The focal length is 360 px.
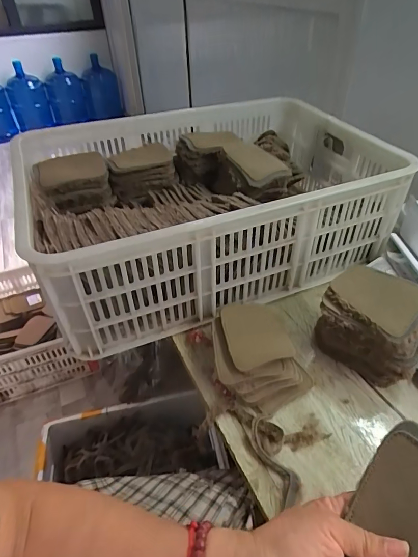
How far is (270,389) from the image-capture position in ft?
1.542

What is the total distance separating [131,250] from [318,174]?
0.579 metres

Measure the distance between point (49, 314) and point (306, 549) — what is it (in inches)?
48.58

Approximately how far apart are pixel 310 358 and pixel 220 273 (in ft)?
0.610

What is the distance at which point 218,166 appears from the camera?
2.437ft

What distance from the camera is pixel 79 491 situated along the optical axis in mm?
315

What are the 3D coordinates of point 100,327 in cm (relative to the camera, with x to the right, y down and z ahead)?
(-15.0, 6.8, 50.8)

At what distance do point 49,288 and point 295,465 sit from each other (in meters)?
0.362

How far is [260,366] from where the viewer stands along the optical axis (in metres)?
0.468

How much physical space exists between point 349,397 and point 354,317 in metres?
0.111

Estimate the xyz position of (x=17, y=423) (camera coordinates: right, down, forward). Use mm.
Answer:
(-554, 420, 1067)

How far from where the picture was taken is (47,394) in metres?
1.168

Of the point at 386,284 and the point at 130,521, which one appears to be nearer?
the point at 130,521

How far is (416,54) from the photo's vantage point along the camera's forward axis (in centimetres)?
107.9

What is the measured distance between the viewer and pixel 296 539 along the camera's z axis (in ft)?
0.825

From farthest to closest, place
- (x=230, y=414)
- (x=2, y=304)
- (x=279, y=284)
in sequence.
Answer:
(x=2, y=304), (x=279, y=284), (x=230, y=414)

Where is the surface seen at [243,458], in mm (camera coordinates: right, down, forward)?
(41, 215, 431)

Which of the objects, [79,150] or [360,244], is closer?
[360,244]

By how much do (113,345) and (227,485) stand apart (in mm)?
250

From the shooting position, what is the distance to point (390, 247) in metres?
0.734

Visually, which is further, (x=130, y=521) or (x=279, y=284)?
(x=279, y=284)

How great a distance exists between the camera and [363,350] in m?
0.479

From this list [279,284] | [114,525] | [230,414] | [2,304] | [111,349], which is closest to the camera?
[114,525]
